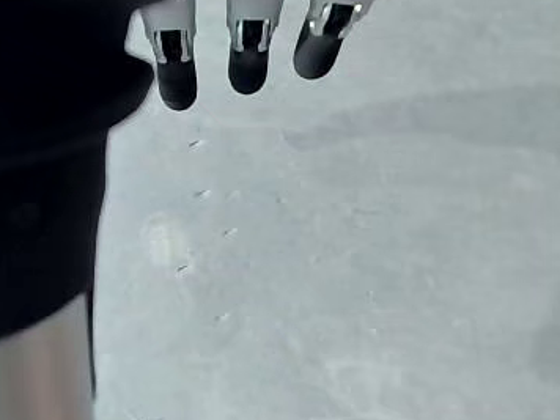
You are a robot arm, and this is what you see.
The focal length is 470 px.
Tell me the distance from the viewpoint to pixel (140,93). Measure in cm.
Around 6.3 centimetres.

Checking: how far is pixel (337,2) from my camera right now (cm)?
It's about 14.1 centimetres away.

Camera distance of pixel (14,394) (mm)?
61 millimetres or so.

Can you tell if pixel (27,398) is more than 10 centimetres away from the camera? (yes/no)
no

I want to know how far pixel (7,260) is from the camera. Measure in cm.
The camera is 5.4 centimetres from pixel (7,260).

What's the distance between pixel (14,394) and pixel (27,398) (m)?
About 0.002 metres, straight-line.

